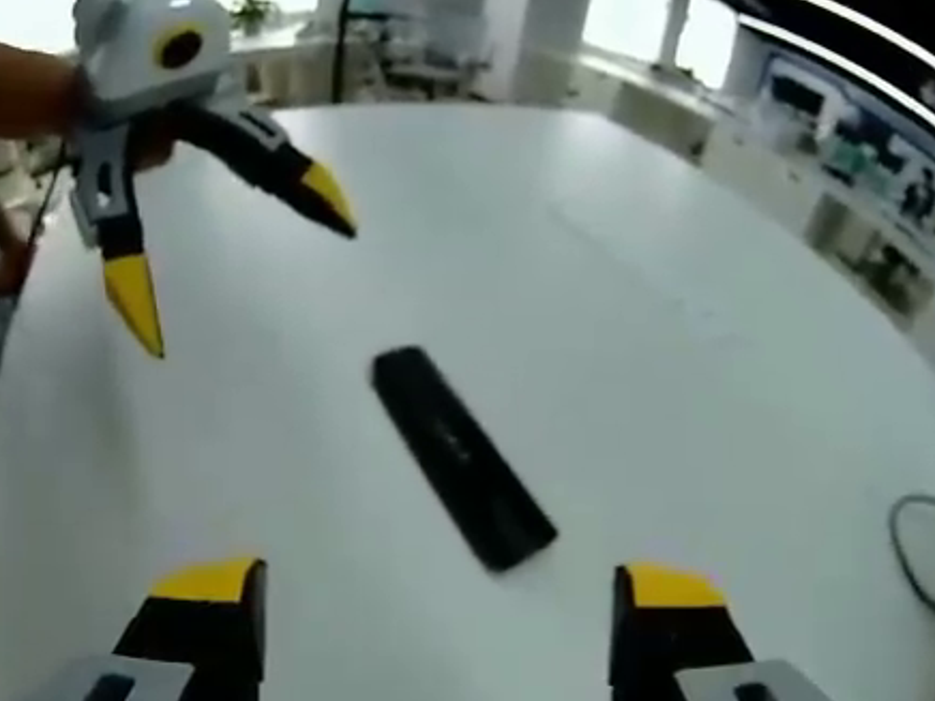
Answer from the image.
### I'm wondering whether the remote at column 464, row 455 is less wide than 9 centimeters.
Yes

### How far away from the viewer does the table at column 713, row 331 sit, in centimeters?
38.0 centimeters

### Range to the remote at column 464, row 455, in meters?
0.236 meters

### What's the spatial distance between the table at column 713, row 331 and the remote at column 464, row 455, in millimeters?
300 millimeters

